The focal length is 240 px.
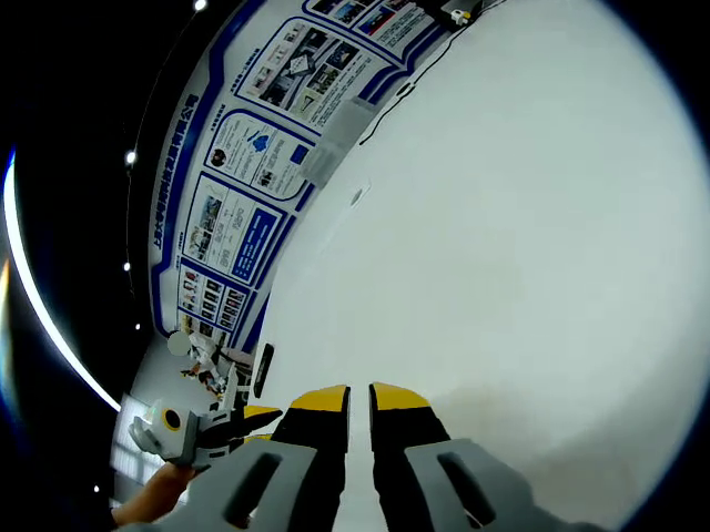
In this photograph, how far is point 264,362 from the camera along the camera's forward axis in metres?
0.558

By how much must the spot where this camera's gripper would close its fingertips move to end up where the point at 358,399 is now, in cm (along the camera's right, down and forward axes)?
(-0.5, 5.4, 7.3)

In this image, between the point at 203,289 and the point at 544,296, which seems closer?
the point at 544,296

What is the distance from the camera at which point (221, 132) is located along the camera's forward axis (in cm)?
159.0

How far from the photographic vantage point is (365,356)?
22.1 cm

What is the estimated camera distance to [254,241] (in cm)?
234.5

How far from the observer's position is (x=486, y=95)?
20.8 cm

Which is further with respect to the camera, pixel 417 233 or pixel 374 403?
pixel 417 233

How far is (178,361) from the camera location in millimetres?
3047

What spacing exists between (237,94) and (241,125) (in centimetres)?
31.7

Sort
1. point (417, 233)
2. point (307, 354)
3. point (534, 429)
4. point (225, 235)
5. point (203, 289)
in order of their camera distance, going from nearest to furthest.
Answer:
point (534, 429) < point (417, 233) < point (307, 354) < point (225, 235) < point (203, 289)

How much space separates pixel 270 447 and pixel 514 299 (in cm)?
13.6

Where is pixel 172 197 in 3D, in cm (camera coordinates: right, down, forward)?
(-203.3, -84.2, 186.0)

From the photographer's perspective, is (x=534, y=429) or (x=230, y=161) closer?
(x=534, y=429)

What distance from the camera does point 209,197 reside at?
1.960 metres

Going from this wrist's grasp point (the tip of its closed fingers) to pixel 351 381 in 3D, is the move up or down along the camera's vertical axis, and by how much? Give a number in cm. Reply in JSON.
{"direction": "down", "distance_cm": 4.7}

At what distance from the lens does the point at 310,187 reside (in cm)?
209.7

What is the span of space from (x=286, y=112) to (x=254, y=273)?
1.797 meters

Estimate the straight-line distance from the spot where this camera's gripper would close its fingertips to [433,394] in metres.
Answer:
0.049

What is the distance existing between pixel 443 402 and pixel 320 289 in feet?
1.106

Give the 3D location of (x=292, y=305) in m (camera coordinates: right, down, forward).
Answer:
(-0.171, 0.077, 0.581)

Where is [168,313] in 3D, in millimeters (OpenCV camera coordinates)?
(-3074, 610, 2827)

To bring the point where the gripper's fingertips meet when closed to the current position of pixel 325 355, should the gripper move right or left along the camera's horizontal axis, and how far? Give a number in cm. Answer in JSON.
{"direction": "left", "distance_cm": 4.9}

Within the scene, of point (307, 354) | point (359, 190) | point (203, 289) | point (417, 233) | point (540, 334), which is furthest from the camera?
point (203, 289)

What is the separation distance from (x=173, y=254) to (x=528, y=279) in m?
3.246

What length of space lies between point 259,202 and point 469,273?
2328 millimetres

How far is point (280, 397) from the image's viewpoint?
0.388 m
